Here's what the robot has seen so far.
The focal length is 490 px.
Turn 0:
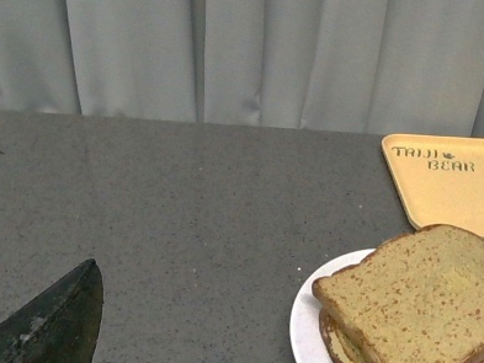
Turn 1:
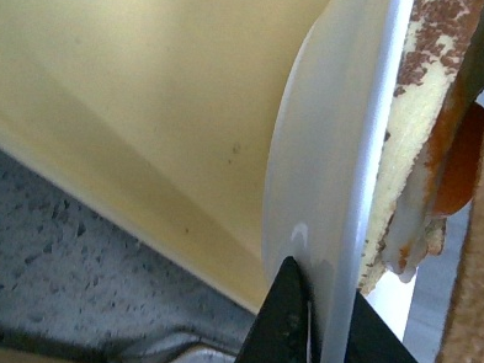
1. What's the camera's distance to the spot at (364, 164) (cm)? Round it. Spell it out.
Seven centimetres.
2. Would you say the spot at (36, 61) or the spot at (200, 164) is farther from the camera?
The spot at (200, 164).
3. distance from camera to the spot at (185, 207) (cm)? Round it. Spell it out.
Fifteen centimetres.
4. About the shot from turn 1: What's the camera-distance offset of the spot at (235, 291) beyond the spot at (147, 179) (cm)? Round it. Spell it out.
Four centimetres.
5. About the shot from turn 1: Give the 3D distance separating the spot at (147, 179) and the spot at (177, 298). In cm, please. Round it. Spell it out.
Five centimetres.
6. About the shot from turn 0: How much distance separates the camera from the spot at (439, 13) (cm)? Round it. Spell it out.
Sixty-two centimetres.
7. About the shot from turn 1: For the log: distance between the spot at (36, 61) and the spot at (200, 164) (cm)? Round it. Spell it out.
Six centimetres.
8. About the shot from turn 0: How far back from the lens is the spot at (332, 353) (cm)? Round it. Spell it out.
Thirty-seven centimetres.
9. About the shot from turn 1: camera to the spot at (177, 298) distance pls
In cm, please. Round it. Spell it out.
Sixteen centimetres.
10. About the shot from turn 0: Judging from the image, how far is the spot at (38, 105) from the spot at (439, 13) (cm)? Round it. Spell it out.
Fifty-nine centimetres.
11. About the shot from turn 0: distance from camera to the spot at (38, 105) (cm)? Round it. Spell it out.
Seventy-seven centimetres.
